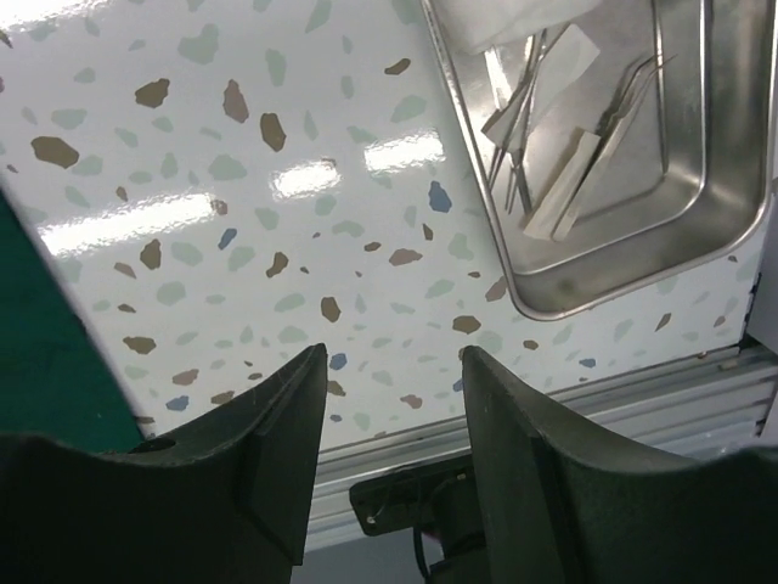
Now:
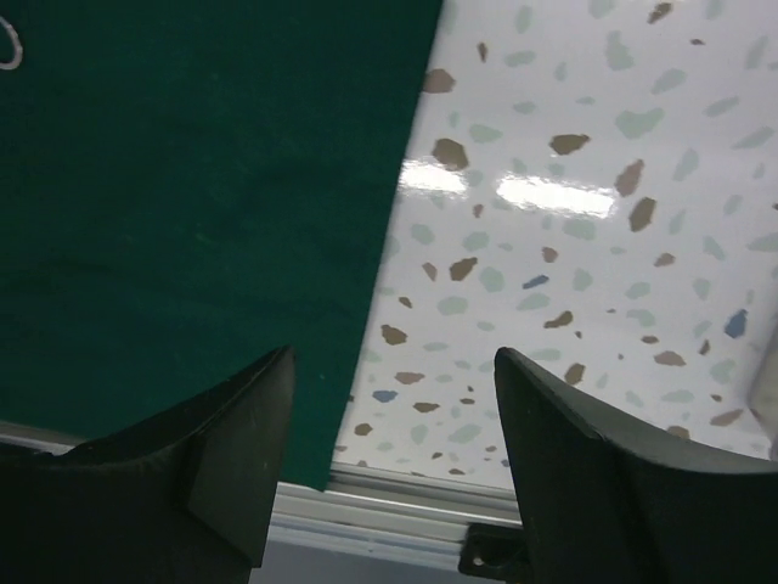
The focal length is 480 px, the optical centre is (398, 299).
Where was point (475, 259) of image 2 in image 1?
[157, 241]
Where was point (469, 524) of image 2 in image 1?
[350, 488]
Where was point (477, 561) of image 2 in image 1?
[369, 520]
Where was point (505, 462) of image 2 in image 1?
[334, 418]
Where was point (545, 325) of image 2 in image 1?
[268, 274]
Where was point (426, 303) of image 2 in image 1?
[145, 301]
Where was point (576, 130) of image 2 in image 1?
[151, 77]
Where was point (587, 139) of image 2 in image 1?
[167, 81]
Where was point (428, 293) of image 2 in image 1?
[140, 291]
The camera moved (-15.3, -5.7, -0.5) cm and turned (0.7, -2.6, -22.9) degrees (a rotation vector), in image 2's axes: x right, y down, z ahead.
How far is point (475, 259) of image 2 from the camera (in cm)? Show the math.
Match in image 1: (157, 241)
Lens distortion: small
Corrected for the turn = (157, 241) rotated by (-0.7, 2.6, 22.9) degrees = (223, 165)
Shift in x = 223 - 475 = -252 px
Pixels from centre = 223 - 398 = -175 px
Depth = (focal length · move right - pixels from centre · move ahead) / shift = (480 · (-15.3) - (-175) · (-0.5)) / (-252) = (-7344 - 87.5) / (-252) = -7431.5 / (-252) = 29.5 cm
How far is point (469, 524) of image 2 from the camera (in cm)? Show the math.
Match in image 1: (350, 488)
Lens distortion: small
Corrected for the turn = (350, 488) rotated by (-0.7, 2.6, 22.9) degrees = (301, 464)
Shift in x = 301 - 469 = -168 px
Pixels from centre = 301 - 398 = -97 px
Depth = (focal length · move right - pixels from centre · move ahead) / shift = (480 · (-15.3) - (-97) · (-0.5)) / (-168) = (-7344 - 48.5) / (-168) = -7392.5 / (-168) = 44.0 cm
